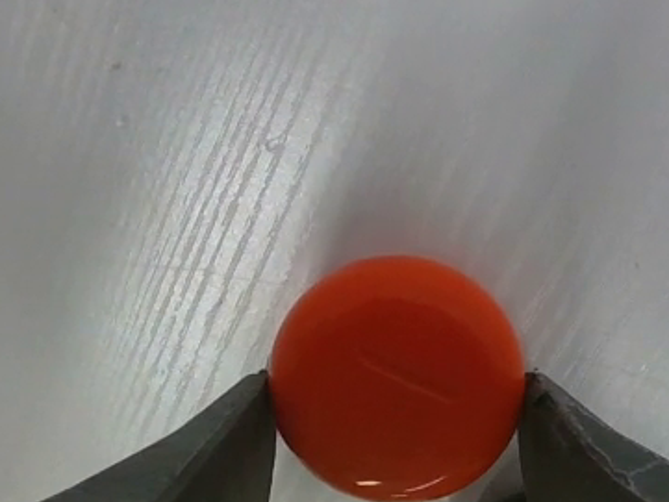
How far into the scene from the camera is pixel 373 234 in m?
0.144

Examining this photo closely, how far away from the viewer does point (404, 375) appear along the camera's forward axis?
0.430ft

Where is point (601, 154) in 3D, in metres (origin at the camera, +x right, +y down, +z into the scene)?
(0.051, -0.018, 0.135)

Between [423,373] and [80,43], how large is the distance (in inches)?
3.53

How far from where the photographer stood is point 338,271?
13.8 centimetres

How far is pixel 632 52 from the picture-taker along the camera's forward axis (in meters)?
0.131

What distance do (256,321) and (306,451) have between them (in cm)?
2.9

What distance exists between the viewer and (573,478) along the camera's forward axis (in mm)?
98

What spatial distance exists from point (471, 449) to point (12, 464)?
10.3 cm

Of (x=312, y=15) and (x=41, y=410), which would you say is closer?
(x=312, y=15)

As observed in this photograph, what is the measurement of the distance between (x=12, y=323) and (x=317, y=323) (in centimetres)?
6.9

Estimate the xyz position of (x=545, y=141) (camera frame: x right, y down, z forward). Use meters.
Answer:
(0.040, -0.021, 0.136)

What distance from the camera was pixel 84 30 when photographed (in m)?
0.144

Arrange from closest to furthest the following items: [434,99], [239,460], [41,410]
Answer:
[239,460]
[434,99]
[41,410]

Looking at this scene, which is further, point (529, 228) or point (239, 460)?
point (529, 228)

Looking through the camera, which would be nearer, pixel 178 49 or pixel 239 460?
pixel 239 460

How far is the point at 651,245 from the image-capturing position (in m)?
0.137

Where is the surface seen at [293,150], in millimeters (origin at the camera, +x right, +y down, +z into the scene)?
(-8, -19, 143)

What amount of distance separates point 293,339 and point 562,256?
55 millimetres

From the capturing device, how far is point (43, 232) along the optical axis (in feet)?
0.501

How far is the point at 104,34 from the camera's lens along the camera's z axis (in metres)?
0.144

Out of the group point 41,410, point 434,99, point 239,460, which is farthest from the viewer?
point 41,410

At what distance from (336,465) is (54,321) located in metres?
0.067
